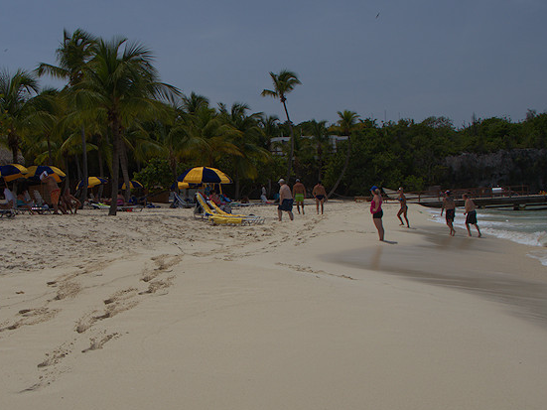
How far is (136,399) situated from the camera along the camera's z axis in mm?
2856

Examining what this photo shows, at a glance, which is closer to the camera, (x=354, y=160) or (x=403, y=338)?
(x=403, y=338)

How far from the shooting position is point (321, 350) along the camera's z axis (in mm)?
3777

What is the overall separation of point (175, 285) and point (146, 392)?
301 cm

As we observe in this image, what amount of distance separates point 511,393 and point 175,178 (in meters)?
29.9

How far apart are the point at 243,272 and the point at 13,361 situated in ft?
11.2

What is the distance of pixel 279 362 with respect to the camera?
11.4 ft

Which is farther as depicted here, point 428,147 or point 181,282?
point 428,147

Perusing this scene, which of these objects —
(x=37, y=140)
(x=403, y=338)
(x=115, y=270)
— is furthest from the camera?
(x=37, y=140)

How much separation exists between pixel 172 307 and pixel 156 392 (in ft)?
6.45

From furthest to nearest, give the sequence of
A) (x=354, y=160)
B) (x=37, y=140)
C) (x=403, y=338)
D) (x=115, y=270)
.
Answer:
(x=354, y=160), (x=37, y=140), (x=115, y=270), (x=403, y=338)

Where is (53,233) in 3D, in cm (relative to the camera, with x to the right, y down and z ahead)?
(-442, 58, 1099)

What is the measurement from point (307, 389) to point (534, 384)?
1365mm

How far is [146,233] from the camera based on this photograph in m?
12.8

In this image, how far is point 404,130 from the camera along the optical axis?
54896mm

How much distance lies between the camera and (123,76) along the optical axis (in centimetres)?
1773

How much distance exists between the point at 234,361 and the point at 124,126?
1732 centimetres

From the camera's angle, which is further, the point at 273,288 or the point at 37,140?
the point at 37,140

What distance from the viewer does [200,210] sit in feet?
62.0

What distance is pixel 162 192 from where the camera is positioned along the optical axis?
1328 inches

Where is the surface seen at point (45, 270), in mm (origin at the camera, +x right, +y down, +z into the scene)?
(-3081, 883, 7375)

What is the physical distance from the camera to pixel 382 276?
8.12m

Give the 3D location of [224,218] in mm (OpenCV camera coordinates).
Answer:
(-1512, 430, 17257)
